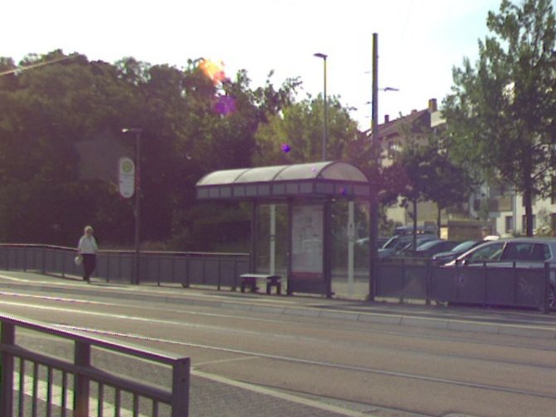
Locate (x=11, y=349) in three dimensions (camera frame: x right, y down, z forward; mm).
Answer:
(-2659, 1400, 8855)

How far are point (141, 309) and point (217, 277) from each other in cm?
427

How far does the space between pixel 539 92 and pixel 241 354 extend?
39.2 metres

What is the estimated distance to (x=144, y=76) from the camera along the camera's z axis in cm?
4762

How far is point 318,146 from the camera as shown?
38636 millimetres

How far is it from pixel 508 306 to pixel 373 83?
25.6 metres

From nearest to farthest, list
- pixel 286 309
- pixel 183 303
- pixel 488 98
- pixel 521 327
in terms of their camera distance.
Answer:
pixel 521 327
pixel 286 309
pixel 183 303
pixel 488 98

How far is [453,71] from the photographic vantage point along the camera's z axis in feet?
170

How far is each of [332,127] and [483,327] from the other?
2585 centimetres

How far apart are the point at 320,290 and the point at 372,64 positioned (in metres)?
22.7

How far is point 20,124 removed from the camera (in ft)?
155

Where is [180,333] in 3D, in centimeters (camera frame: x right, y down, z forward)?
(-148, 191, 1317)

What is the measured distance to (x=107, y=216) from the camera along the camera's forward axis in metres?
48.9

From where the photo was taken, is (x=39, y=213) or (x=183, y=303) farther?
(x=39, y=213)

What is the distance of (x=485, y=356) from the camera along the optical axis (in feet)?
33.3

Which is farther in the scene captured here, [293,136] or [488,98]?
[488,98]

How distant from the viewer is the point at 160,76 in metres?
46.4

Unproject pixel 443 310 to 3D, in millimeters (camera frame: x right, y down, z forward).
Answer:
(3184, 1910, 15567)

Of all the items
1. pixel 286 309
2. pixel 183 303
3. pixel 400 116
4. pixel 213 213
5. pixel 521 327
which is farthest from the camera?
pixel 213 213

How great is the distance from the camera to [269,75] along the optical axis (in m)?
58.4

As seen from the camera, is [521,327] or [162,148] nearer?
[521,327]

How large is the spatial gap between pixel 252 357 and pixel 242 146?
40.1 meters

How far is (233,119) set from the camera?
5961 centimetres
